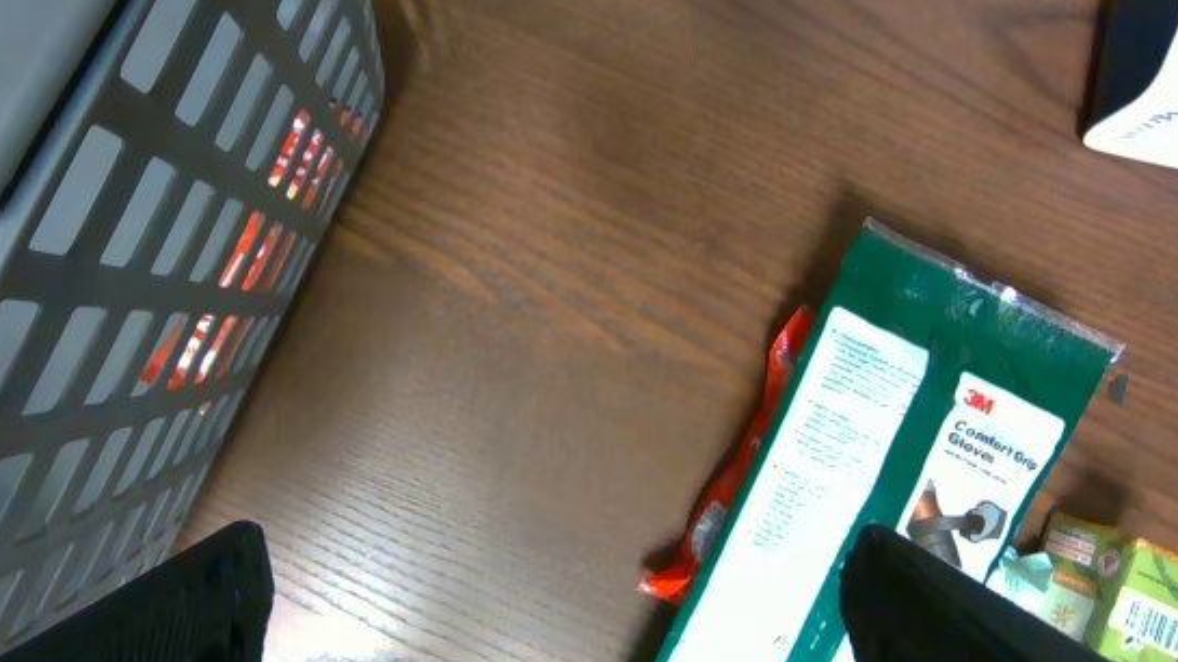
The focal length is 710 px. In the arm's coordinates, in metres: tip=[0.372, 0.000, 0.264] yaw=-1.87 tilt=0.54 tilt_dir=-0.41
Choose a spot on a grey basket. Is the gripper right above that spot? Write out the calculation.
Grey basket: pixel (68, 314)
Spot straight below the gripper: (512, 422)
Error right in the picture ≈ -0.098 m
Error up in the picture ≈ 0.037 m
Picture right, in the arm's axes = (cos(yaw), sin(yaw)) = (cos(-1.87), sin(-1.87)) = (-0.295, -0.956)
Picture up, in the arm's axes = (-sin(yaw), cos(yaw)) = (0.956, -0.295)
Move = error right × picture right + error up × picture up = -0.098 × (-0.295, -0.956) + 0.037 × (0.956, -0.295) = (0.064, 0.083) m
Goal = tip + move = (0.372, 0.000) + (0.064, 0.083) = (0.436, 0.083) m
Length of the move = √(0.064² + 0.083²) = 0.105 m
Lined up (within 0.02 m)? 0.105 ≥ 0.02, so no
